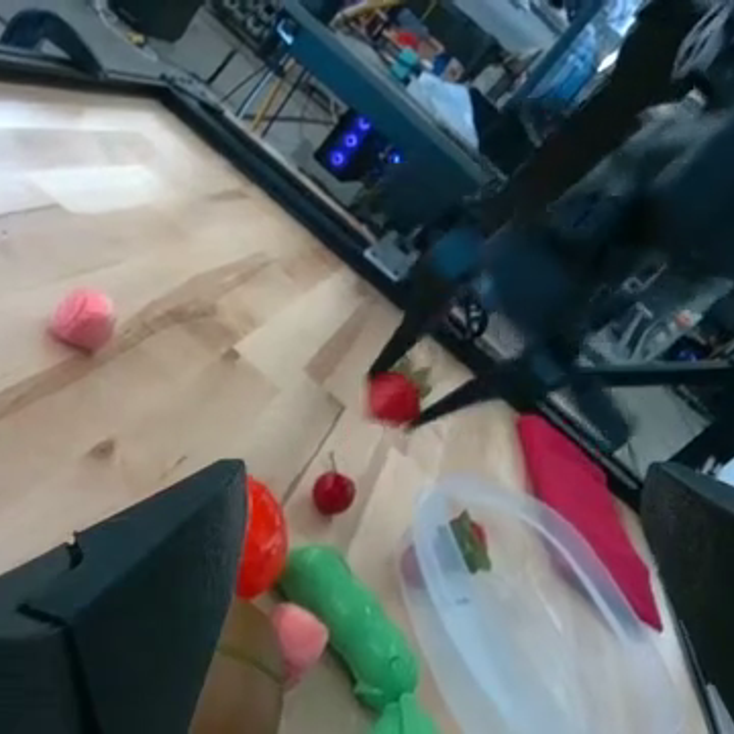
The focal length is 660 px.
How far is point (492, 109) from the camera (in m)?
1.292
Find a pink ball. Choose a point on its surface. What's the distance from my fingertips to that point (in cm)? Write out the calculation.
Where the fingertips would meet: pixel (450, 489), depth ≈ 11.0 cm
Pink ball: pixel (82, 325), depth ≈ 36.4 cm
Ahead = object depth - fingertip depth = 36.4 - 11.0 = 25.4 cm
Right of the fingertips ≈ -18.0 cm
Down from the fingertips ≈ -4.6 cm
Straight-line distance = √(ahead² + right² + down²) = √(25.4² + (-18.0)² + (-4.6)²) = 31.5 cm
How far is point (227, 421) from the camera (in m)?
0.415
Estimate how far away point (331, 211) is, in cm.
83.7
